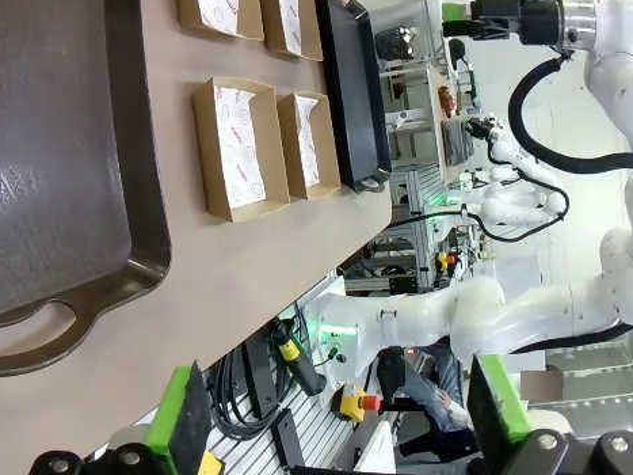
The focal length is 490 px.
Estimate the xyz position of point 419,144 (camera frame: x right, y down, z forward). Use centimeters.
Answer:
(60.8, -54.6, 282.0)

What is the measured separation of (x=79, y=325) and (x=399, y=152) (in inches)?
107.60

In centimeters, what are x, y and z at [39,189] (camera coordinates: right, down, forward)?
(-18.6, -3.0, 29.3)

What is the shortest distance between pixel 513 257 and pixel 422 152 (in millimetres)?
887

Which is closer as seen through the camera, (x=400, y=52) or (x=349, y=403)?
(x=349, y=403)

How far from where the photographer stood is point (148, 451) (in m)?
0.091

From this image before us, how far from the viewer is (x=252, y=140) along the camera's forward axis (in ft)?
1.876

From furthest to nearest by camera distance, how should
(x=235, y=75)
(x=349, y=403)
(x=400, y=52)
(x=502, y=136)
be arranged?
1. (x=400, y=52)
2. (x=502, y=136)
3. (x=349, y=403)
4. (x=235, y=75)

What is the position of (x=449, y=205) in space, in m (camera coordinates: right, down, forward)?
(0.782, -0.184, 2.814)

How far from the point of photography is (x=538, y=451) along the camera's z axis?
0.280 ft

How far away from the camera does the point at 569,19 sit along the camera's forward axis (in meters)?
0.544

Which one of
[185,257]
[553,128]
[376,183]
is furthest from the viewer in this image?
[553,128]

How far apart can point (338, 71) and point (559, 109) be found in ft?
13.672

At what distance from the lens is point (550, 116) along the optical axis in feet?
13.833

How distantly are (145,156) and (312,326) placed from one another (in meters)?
0.723

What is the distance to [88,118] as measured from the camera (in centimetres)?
33.4

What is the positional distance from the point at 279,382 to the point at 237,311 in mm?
407

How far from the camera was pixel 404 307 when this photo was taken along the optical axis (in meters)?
1.038

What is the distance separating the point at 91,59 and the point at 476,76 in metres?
4.528

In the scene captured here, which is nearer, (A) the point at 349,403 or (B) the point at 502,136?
(A) the point at 349,403

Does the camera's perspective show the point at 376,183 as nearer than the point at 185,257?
No

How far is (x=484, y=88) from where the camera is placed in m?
4.295

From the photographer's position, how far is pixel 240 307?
521 millimetres
